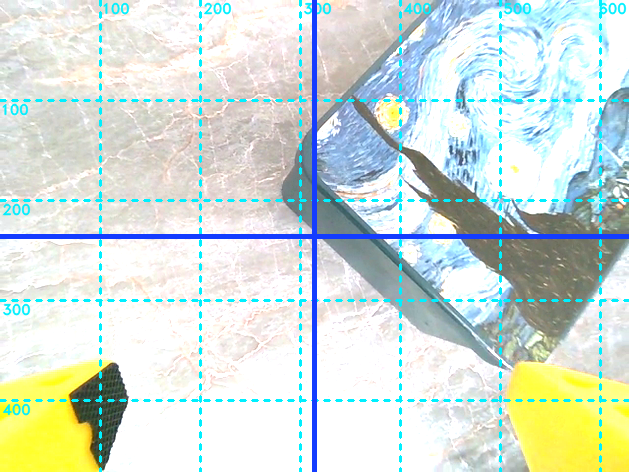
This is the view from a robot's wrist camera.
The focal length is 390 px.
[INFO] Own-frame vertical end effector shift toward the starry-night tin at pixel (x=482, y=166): up
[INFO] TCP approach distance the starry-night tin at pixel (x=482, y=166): 8 cm
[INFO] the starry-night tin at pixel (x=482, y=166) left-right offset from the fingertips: 6 cm to the right
